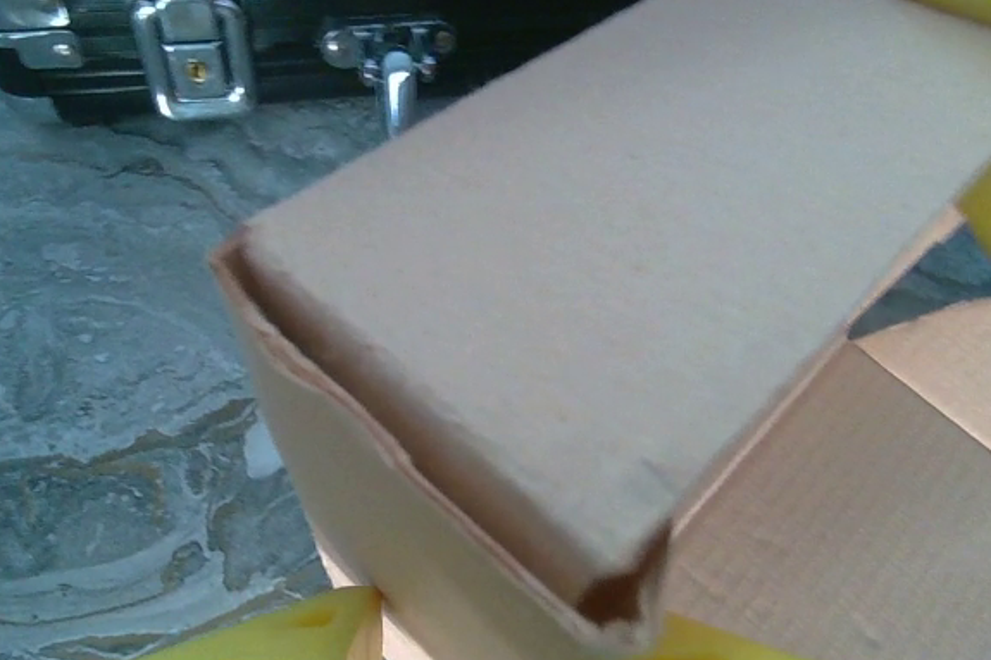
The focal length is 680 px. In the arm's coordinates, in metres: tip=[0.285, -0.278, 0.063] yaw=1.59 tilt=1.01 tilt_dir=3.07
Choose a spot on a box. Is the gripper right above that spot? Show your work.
Box: pixel (536, 323)
Spot straight below the gripper: (457, 620)
Error right in the image: about -0.004 m
Error up in the image: about 0.008 m
Image right, in the arm's axes = (cos(yaw), sin(yaw)) = (cos(1.59), sin(1.59)) = (-0.019, 1.000)
Image up, in the arm's axes = (-sin(yaw), cos(yaw)) = (-1.000, -0.019)
Move = error right * image right + error up * image up = -0.004 * (-0.019, 1.000) + 0.008 * (-1.000, -0.019) = (-0.008, -0.004) m
Goal = tip + move = (0.285, -0.278) + (-0.008, -0.004) = (0.277, -0.282) m
Distance to move = sqrt((-0.008)^2 + (-0.004)^2) = 0.009 m
Lined up (within 0.02 m)? 0.009 < 0.02, so yes
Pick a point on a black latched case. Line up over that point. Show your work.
Black latched case: pixel (188, 37)
Spot straight below the gripper: (457, 620)
Error right in the image: about -0.064 m
Error up in the image: about 0.129 m
Image right, in the arm's axes = (cos(yaw), sin(yaw)) = (cos(1.59), sin(1.59)) = (-0.019, 1.000)
Image up, in the arm's axes = (-sin(yaw), cos(yaw)) = (-1.000, -0.019)
Move = error right * image right + error up * image up = -0.064 * (-0.019, 1.000) + 0.129 * (-1.000, -0.019) = (-0.128, -0.066) m
Goal = tip + move = (0.285, -0.278) + (-0.128, -0.066) = (0.157, -0.344) m
Distance to move = sqrt((-0.128)^2 + (-0.066)^2) = 0.144 m
Lined up before moving (within 0.02 m)? 0.144 >= 0.02, so no
